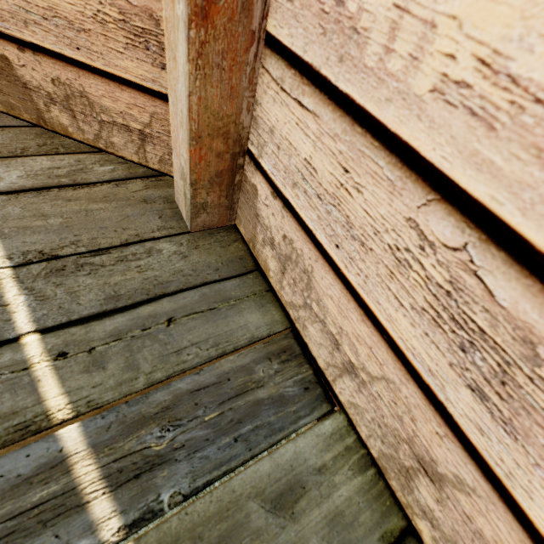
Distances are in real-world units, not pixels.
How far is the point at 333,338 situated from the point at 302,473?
30 cm

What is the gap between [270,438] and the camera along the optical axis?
0.64m

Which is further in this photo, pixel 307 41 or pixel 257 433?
pixel 257 433

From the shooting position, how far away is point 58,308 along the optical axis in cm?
69

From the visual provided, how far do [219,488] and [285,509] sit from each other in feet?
0.46

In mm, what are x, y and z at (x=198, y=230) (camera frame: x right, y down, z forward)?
(-258, -145, 954)

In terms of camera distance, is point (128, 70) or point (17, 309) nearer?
point (17, 309)

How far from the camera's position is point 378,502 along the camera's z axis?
60 centimetres

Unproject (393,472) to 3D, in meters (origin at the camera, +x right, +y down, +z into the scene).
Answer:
(0.27, 0.44, 0.60)

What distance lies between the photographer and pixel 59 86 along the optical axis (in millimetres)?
944

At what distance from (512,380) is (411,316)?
14cm

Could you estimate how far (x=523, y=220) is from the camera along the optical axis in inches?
11.6

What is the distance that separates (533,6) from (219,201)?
2.52 ft

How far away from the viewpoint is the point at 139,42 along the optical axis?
2.54ft

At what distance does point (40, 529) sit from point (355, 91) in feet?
2.99

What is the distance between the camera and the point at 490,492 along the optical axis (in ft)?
1.35

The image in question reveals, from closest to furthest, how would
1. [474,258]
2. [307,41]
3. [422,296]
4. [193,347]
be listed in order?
[474,258] < [422,296] < [307,41] < [193,347]

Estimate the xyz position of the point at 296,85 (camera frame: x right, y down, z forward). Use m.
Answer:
(0.05, -0.37, 0.54)

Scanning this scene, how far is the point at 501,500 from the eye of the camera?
399 millimetres

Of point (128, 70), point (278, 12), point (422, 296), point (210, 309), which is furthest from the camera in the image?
point (128, 70)

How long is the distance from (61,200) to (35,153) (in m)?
0.29

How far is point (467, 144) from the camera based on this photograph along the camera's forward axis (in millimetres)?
321
